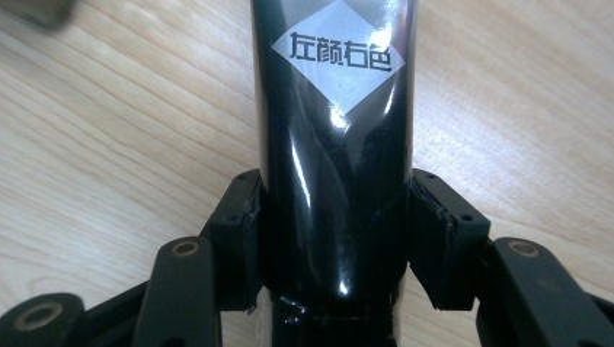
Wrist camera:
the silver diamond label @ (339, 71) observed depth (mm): 73
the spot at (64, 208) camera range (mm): 140
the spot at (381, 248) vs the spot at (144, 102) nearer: spot at (381, 248)
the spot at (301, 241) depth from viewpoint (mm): 75
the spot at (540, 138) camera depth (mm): 138
